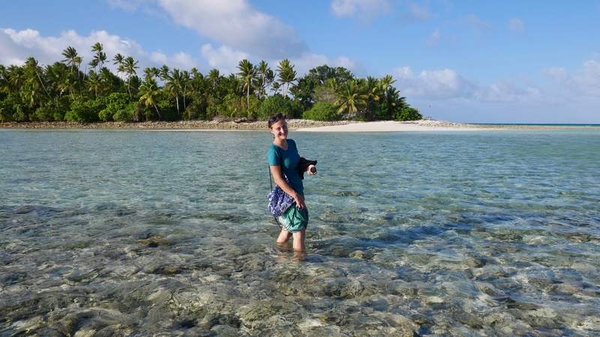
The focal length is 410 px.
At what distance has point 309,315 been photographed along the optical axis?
3.84 metres

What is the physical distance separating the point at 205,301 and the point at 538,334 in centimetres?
306

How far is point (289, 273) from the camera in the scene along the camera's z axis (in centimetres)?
488

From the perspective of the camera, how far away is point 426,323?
12.1ft

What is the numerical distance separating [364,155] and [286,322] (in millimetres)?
18452

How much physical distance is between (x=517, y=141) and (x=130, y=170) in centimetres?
3055

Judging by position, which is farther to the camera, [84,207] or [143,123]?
[143,123]

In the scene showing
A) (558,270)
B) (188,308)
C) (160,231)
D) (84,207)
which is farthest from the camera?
(84,207)

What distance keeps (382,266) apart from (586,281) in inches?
89.6

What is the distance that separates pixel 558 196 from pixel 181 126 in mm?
73191

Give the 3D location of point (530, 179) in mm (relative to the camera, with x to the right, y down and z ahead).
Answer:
(7194, 339, 12695)

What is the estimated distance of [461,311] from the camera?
394 centimetres

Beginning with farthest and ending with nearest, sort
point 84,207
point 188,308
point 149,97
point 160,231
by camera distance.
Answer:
point 149,97
point 84,207
point 160,231
point 188,308

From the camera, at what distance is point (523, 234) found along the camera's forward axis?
6570mm

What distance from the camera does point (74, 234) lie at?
21.4ft

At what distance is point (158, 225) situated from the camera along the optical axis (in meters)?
7.28

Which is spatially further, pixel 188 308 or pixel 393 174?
pixel 393 174

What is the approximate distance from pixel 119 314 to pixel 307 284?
1.92 m

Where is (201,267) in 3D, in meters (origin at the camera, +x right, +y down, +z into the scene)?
(-1.24, 1.25, 5.11)

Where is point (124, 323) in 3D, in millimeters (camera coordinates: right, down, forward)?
(-1573, 1392, 3641)

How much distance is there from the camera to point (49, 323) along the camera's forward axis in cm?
364

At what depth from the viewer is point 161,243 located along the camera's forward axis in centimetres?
613

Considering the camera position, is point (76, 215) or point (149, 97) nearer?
point (76, 215)
